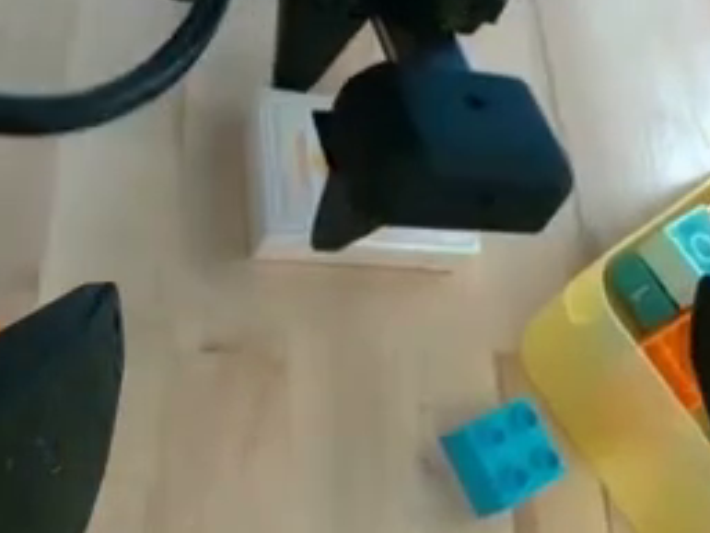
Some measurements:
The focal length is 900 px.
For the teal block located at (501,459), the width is 4 cm.
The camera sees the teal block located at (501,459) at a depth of 32 cm.
